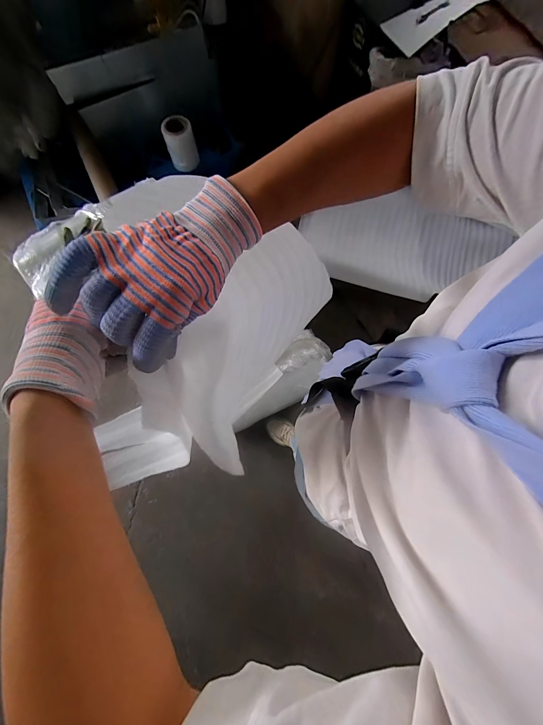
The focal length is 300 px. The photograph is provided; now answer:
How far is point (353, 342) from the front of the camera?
46.6cm

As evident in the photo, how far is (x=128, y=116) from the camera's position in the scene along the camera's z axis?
1237mm

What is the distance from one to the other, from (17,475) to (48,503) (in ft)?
0.07

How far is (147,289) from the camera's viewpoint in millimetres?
185

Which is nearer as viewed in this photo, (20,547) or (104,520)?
(20,547)

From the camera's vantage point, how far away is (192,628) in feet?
3.52

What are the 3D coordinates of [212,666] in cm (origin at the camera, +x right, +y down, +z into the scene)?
(-19.5, 100.6, 100.8)

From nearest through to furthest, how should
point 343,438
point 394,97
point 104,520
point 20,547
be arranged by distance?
point 20,547, point 104,520, point 394,97, point 343,438

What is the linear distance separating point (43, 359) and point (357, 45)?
1872 millimetres

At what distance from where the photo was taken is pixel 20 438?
6.40 inches

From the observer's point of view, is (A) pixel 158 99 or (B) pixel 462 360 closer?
(B) pixel 462 360

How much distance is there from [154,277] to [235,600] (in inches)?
53.95

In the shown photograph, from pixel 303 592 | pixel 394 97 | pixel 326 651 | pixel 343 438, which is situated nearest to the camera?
pixel 394 97

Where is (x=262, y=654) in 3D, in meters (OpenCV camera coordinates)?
(-0.031, 1.006, 1.047)

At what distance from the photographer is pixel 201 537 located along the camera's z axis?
126.7 cm

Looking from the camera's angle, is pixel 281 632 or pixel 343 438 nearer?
pixel 343 438

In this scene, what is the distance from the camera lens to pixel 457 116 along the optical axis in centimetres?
21.6

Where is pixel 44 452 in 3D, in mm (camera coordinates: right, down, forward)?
(-125, 49, 167)

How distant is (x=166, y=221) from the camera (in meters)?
0.21

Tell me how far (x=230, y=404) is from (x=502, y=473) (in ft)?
3.24

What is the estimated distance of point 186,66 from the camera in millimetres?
1186

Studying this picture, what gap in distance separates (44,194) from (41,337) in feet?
5.16

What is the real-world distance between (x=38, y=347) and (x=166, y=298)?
85 mm
